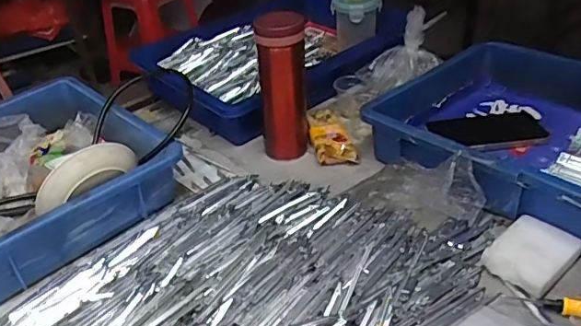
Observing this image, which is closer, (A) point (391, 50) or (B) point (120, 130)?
(B) point (120, 130)

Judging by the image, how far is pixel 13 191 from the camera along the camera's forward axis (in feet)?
1.89

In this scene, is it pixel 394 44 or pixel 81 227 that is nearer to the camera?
pixel 81 227

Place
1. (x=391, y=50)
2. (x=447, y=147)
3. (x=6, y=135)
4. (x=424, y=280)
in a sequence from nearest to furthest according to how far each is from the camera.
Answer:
(x=424, y=280), (x=447, y=147), (x=6, y=135), (x=391, y=50)

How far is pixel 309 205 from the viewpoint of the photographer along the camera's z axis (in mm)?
561

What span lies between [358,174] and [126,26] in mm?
1703

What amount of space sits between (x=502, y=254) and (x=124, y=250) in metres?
0.38

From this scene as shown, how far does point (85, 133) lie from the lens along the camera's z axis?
0.67 meters

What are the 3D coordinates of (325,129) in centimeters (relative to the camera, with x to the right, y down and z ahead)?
(4.6, -4.5, 68.7)

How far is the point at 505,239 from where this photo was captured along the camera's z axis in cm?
48.9

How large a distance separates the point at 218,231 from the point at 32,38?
6.233 feet

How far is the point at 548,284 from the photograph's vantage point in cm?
45.4

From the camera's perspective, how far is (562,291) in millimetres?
466

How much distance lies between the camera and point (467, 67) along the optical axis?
728mm

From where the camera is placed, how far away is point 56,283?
0.51m

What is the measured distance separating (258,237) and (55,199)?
208 mm

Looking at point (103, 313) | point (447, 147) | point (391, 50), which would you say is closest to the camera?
point (103, 313)

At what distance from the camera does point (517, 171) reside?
500 millimetres

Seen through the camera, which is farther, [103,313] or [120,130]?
[120,130]

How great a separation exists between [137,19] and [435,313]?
72.30 inches

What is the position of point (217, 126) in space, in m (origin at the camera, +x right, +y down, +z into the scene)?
(-0.101, -0.050, 0.705)

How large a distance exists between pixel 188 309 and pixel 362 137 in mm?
370

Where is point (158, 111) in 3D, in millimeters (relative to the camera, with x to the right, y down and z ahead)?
(-209, -81, 804)
